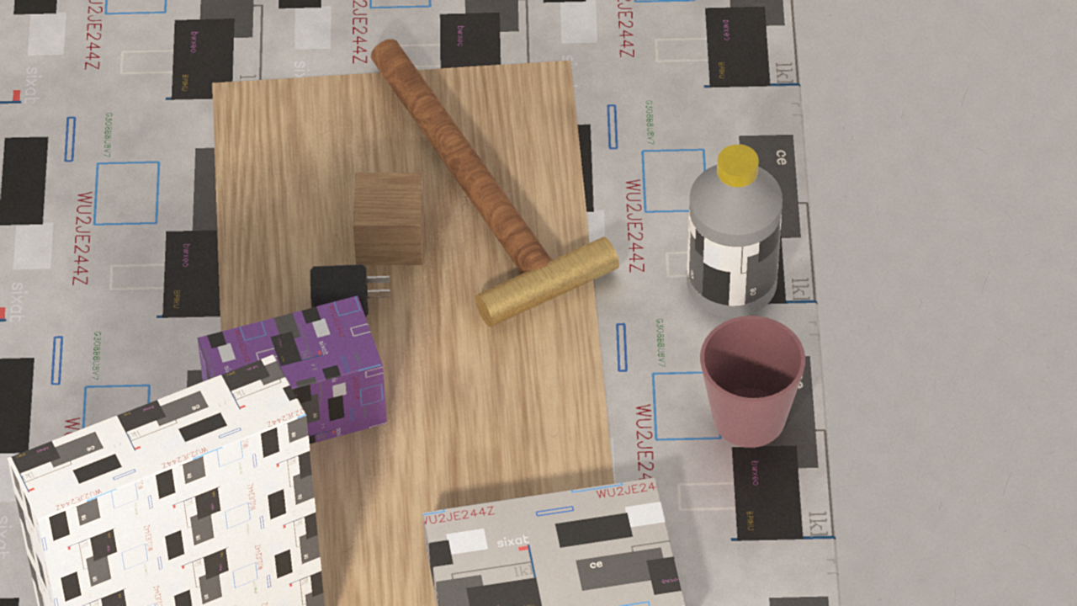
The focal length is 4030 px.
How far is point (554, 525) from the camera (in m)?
2.885
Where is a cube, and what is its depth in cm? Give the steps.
Location: (388, 218)
Edges: (388, 172), (388, 264)
Size in the image = 264 - 172 = 92 px
Real size ≈ 7.0 cm
Depth = focal length * real size / size in the image = 4030 * 7.0 / 92 = 306.6 cm
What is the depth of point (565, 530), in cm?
288.3
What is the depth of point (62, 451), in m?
2.631
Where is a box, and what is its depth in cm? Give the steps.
Location: (312, 364)
Edges: (278, 316), (311, 442)
Size in the image = sqrt((311 - 278)^2 + (442 - 316)^2) = 130 px
Real size ≈ 9.8 cm
Depth = focal length * real size / size in the image = 4030 * 9.8 / 130 = 303.8 cm
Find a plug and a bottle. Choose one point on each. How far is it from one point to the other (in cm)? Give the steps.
Plug: at (344, 284), depth ≈ 301.7 cm
Bottle: at (734, 235), depth ≈ 295.9 cm
Offset in the image plane ≈ 29.1 cm
Depth offset = 301.7 - 295.9 = 5.8 cm
Total distance = sqrt(offset in the image plane^2 + depth offset^2) = sqrt(29.1^2 + 5.8^2) = 29.7 cm
